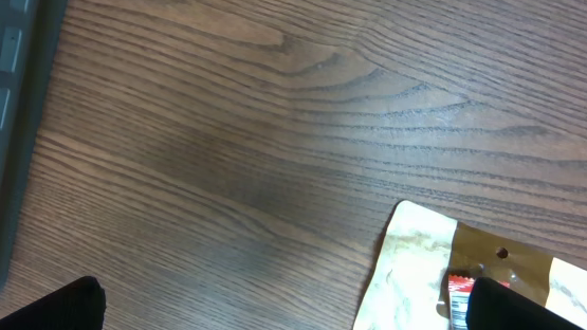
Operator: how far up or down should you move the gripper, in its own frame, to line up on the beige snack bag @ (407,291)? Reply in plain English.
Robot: It's 4.4 inches down.
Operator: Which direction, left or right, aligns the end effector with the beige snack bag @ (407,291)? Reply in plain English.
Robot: From what I can see, right.
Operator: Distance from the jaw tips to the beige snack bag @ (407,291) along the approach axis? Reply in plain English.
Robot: I'd say 4.5 inches.
